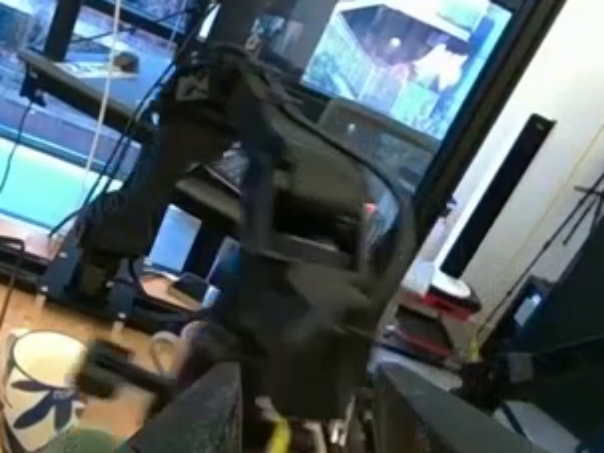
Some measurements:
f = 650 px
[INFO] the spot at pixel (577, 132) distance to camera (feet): 10.4
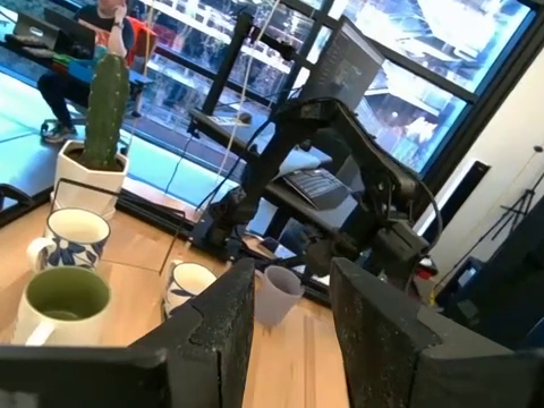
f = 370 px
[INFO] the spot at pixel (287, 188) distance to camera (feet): 4.5
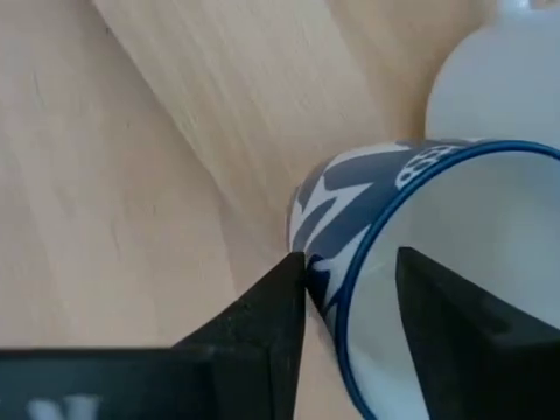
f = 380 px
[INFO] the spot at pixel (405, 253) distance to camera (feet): 0.3
